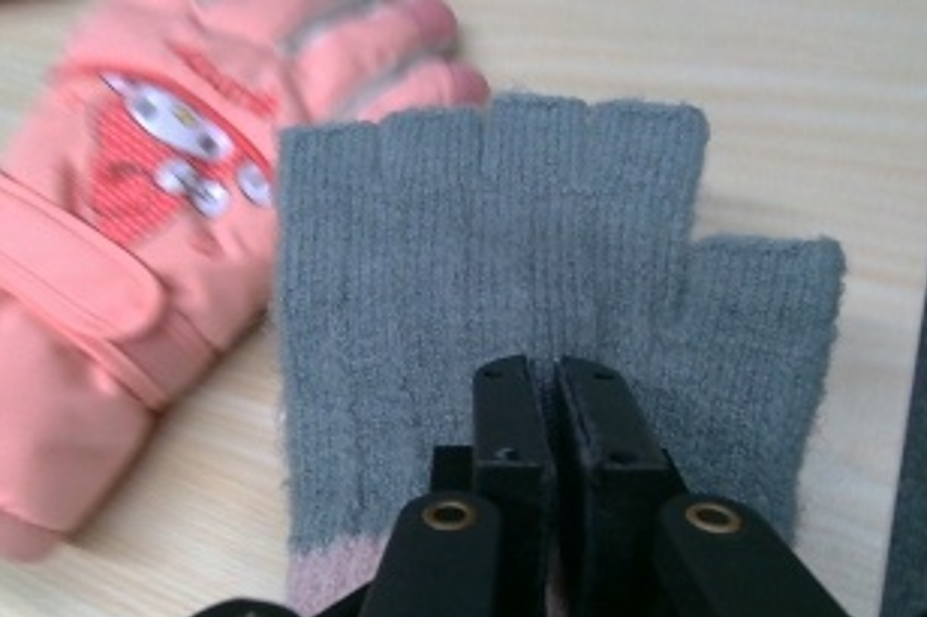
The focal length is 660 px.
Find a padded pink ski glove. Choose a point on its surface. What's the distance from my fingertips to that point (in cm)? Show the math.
Where the fingertips would meet: at (529, 399), depth ≈ 11.2 cm
Padded pink ski glove: at (40, 320), depth ≈ 14.8 cm
Forward = object depth − fingertip depth = 14.8 − 11.2 = 3.6 cm
Right of the fingertips ≈ -10.9 cm
Down from the fingertips ≈ -1.6 cm
Total distance = √(forward² + right² + down²) = √(3.6² + (-10.9)² + (-1.6)²) = 11.6 cm
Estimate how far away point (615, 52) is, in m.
0.219
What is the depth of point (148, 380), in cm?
15.8
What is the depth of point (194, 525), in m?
0.165
